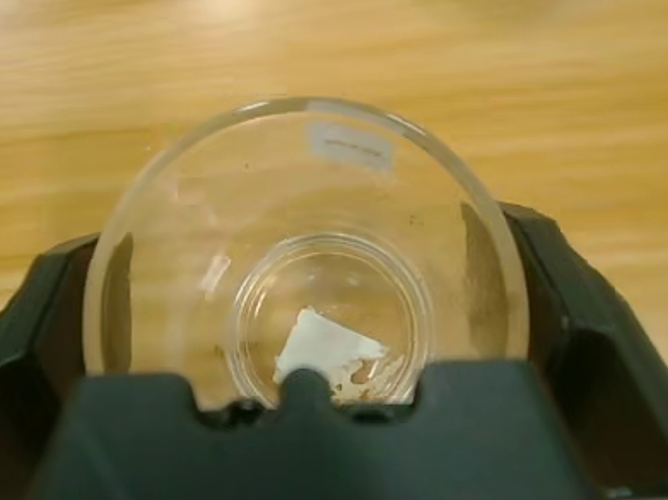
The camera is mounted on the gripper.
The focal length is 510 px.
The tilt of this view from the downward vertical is 13°.
